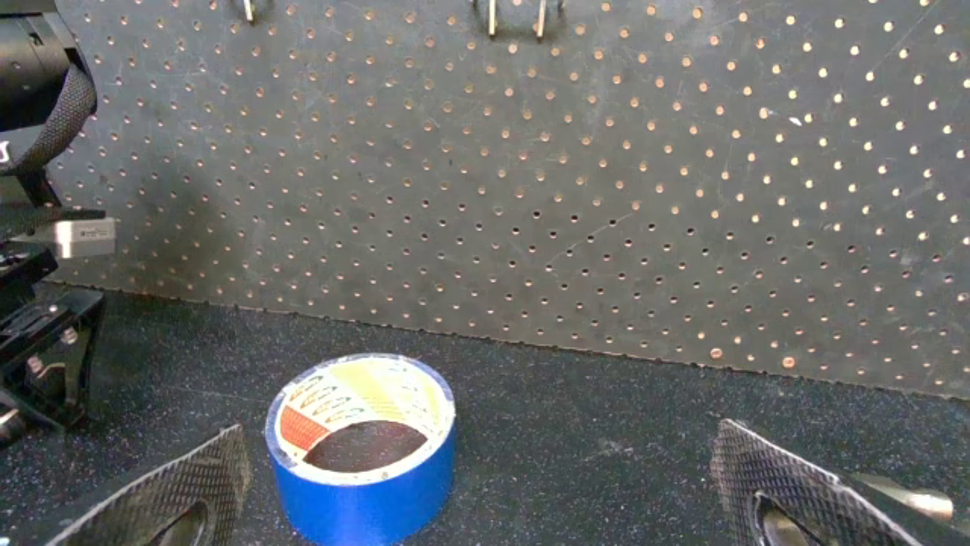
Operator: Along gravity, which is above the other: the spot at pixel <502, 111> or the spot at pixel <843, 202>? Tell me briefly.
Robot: The one that's higher is the spot at pixel <502, 111>.
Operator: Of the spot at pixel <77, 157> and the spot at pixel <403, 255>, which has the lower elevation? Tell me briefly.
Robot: The one that's lower is the spot at pixel <403, 255>.
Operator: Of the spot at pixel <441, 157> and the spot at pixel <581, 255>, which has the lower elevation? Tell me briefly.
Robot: The one that's lower is the spot at pixel <581, 255>.
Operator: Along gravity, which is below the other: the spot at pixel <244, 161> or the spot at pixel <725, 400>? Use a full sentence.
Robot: Of the spot at pixel <244, 161> and the spot at pixel <725, 400>, the spot at pixel <725, 400> is lower.
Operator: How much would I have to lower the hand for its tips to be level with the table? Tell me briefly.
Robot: The tool tip's height over the table is 0.159 m.
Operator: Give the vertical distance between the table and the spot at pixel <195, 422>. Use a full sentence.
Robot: Relative to the table, the height of the spot at pixel <195, 422> is 0.000 m.
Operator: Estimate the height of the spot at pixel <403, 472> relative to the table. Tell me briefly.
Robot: The spot at pixel <403, 472> is 0.048 m above the table.
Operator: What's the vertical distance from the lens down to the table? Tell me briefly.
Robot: The lens's height over the table is 0.236 m.
